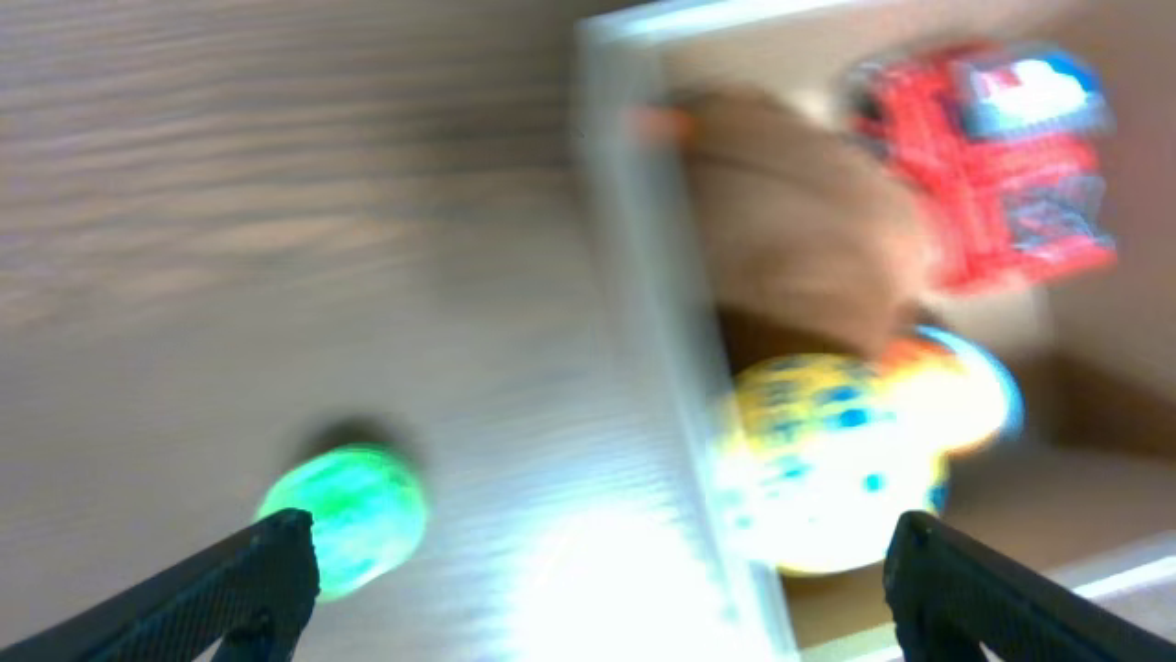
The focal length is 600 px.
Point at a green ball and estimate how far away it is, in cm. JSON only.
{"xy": [357, 486], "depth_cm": 22.5}
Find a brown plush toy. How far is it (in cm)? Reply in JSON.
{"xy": [805, 214], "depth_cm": 17.7}
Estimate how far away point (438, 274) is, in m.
0.254
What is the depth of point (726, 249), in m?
0.188
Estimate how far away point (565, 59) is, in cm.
26.0
